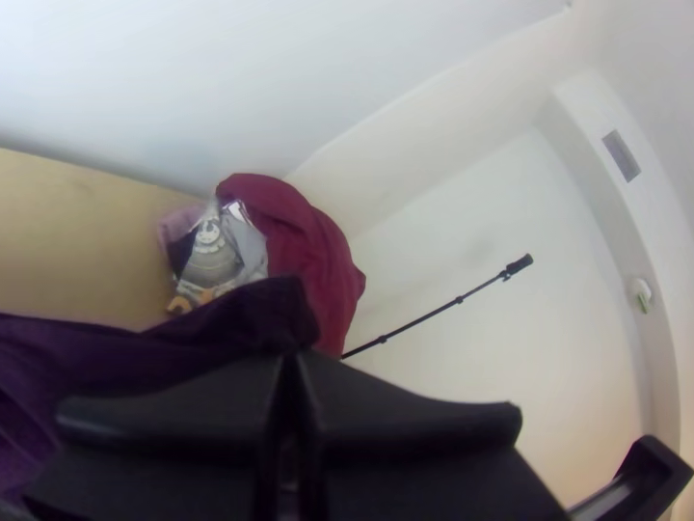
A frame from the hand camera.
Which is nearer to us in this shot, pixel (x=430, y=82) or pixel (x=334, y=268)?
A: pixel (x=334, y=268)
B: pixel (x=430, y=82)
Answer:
A
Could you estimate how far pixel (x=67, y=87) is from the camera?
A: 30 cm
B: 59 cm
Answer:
A
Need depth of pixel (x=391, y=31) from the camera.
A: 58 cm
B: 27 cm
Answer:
A
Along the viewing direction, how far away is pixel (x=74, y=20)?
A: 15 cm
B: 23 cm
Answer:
B
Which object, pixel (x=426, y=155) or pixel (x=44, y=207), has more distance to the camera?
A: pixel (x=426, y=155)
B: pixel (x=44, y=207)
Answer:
A
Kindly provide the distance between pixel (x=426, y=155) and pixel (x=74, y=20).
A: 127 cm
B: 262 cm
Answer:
A
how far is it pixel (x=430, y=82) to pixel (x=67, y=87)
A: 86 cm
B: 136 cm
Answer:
A
